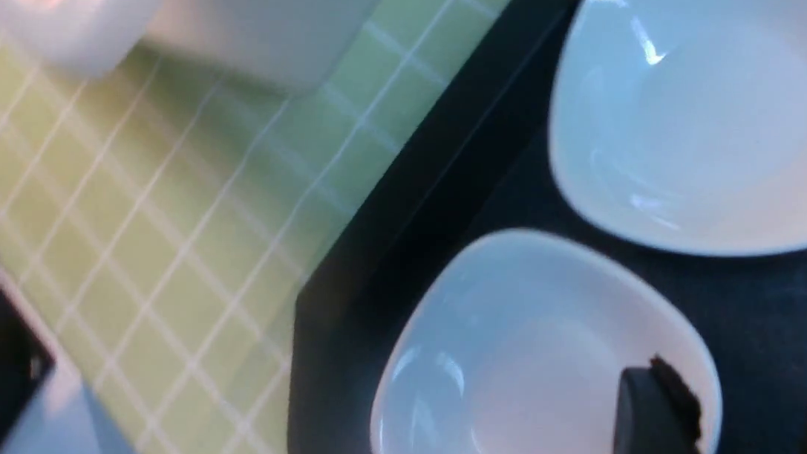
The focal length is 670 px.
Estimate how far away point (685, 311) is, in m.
0.270
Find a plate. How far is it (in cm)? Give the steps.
Position in the image: (531, 361)
Opposite edges: (387, 362), (713, 362)
Size in pixels = 713 - 387 = 326 px
Real size ~ 13.3 cm
Distance = focal length * real size / size in pixels = 670 * 13.3 / 326 = 27.3 cm
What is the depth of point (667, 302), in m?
0.254
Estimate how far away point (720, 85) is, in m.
0.273
